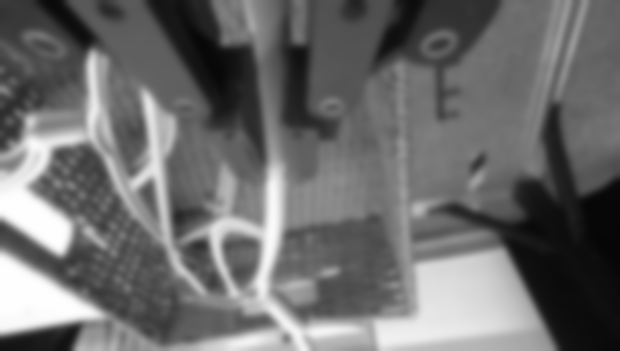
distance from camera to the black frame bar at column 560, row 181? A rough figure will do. 99cm
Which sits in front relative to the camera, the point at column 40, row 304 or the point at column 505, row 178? The point at column 40, row 304
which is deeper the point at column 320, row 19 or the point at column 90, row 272 The point at column 90, row 272
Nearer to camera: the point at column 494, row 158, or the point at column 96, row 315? The point at column 96, row 315
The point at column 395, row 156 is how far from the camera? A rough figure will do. 16cm
